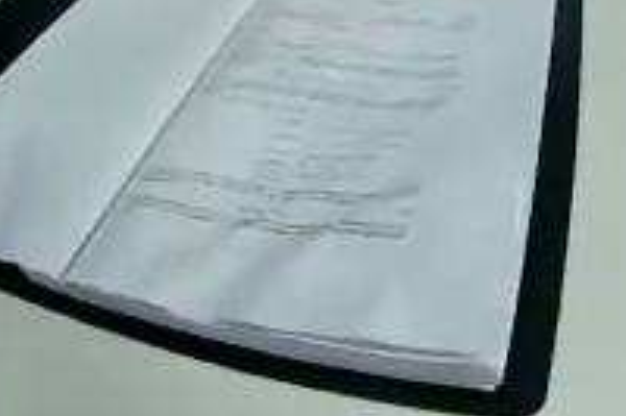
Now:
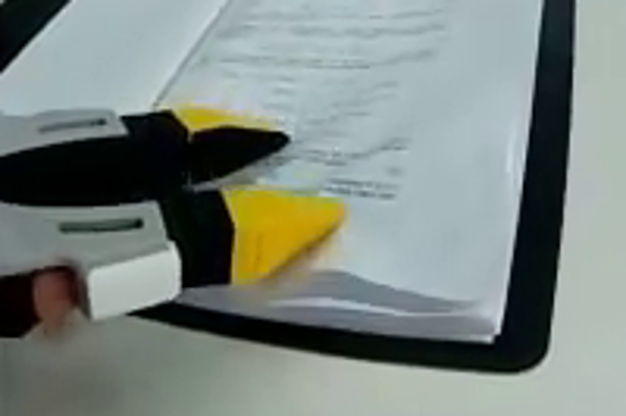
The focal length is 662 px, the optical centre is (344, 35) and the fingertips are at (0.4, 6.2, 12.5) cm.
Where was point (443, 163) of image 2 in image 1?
[450, 210]
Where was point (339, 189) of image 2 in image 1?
[347, 229]
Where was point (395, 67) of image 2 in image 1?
[406, 109]
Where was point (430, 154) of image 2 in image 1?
[438, 201]
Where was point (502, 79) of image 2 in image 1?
[509, 131]
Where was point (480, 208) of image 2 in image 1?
[486, 259]
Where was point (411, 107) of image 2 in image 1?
[420, 152]
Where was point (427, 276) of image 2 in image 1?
[433, 323]
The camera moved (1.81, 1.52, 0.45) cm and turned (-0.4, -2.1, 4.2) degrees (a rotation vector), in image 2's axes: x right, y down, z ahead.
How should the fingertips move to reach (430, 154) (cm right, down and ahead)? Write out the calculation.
Same point in image 1: (438, 201)
Lens distortion: small
With the camera's turn undone = (438, 201) rotated by (0.4, 2.1, -4.2) degrees = (475, 189)
Disparity in x = 475 - 430 = 45 px
Pixels from centre = 475 - 344 = 131 px
Depth = (focal length · move right - pixels from centre · move ahead) / disparity = (662 · 1.81 - 131 · 0.45) / 45 = (1198.22 - 58.95) / 45 = 1139.27 / 45 = 25.3 cm
Right of the camera = (x - centre x) · depth / focal length = (430 - 344) · 25.3 / 662 = 3.3 cm
Down from the camera = (y - centre y) · depth / focal length = (154 - 35) · 25.3 / 662 = 4.5 cm
Offset = (right, down, depth) - fingertips = (3.3, 4.5, 25.3) - (0.4, 6.2, 12.5) = (2.9, -1.7, 12.8) cm
Between the fingers? no
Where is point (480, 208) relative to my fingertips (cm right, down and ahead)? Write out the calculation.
Same point in image 1: (486, 259)
Lens distortion: too large to triangulate
Estimated depth ≈ 21.6 cm
Right of the camera ≈ 4.6 cm
Down from the camera ≈ 5.9 cm
Offset = (right, down, depth) - fingertips = (4.6, 5.9, 21.6) - (0.4, 6.2, 12.5) = (4.2, -0.3, 9.1) cm
Between the fingers? no
